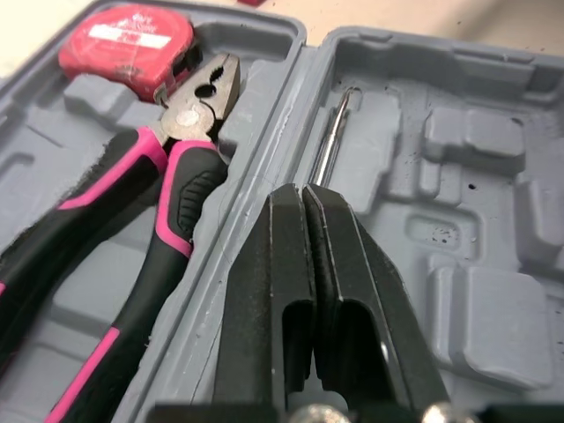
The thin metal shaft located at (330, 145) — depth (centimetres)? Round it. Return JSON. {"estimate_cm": 13}
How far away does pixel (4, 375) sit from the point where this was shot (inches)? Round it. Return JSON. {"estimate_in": 4}
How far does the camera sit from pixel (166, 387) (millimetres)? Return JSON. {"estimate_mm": 88}
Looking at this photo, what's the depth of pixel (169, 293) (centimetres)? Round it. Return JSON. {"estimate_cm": 10}
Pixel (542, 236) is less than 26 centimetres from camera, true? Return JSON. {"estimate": true}
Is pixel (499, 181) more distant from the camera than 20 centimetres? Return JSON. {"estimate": false}
